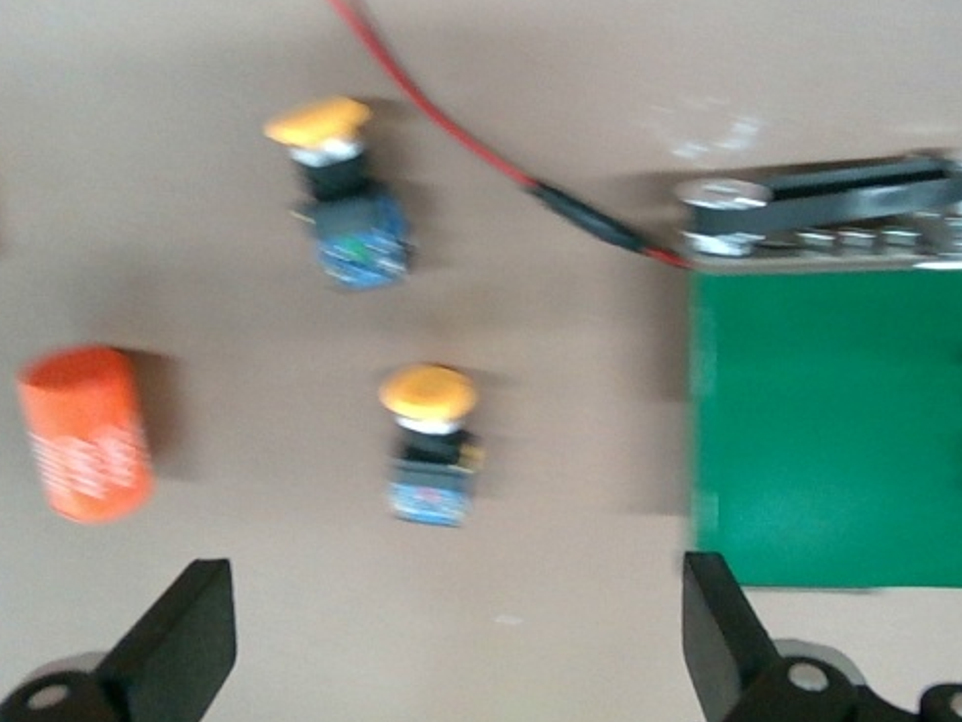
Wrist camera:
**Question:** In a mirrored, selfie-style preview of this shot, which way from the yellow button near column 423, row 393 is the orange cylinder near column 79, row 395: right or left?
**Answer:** right

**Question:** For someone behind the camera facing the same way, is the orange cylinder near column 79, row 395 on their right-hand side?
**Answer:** no

